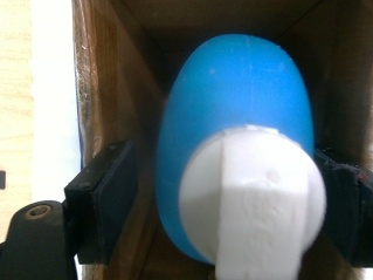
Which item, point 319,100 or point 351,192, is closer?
point 351,192

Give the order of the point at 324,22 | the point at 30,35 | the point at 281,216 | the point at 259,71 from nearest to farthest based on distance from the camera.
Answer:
the point at 281,216
the point at 259,71
the point at 324,22
the point at 30,35

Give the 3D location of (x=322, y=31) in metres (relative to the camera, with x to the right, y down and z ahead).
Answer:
(0.059, -0.047, 0.108)

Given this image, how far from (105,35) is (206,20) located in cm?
6.6

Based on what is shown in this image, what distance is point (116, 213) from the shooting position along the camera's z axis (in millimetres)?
75

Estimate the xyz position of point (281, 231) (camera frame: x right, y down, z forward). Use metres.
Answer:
(0.020, 0.019, 0.052)

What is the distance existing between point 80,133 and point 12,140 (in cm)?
26.4

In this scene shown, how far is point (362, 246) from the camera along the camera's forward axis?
0.216ft

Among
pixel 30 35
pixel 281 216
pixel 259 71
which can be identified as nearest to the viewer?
pixel 281 216

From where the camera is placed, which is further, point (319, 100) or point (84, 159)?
point (319, 100)

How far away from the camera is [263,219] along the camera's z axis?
52mm

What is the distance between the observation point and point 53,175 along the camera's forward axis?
0.907 feet

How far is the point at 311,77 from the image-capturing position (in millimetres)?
118

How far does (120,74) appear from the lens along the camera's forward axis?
4.40 inches

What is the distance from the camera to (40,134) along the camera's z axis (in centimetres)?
27.2

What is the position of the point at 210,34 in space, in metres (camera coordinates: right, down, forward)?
(0.015, -0.069, 0.165)

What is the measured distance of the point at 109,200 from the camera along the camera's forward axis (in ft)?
0.23

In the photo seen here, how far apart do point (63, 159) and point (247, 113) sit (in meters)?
0.25

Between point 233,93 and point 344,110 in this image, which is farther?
point 344,110

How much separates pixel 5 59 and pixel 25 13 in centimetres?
5.3

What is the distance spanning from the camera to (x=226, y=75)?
73 millimetres

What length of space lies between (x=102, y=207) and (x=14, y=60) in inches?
11.07
